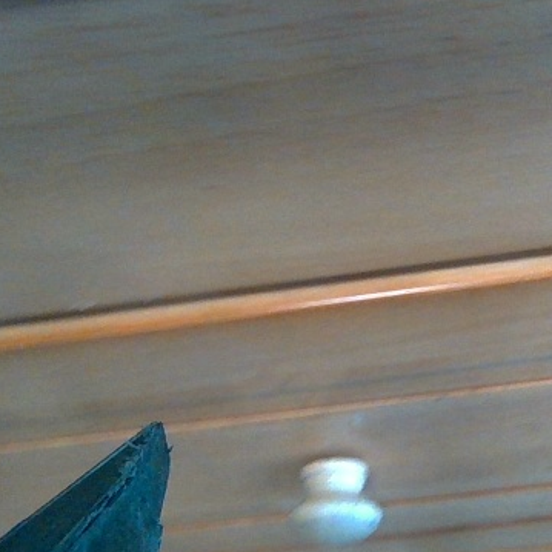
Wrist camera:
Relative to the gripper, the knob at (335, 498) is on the left.
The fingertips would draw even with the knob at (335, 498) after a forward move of 44 mm.
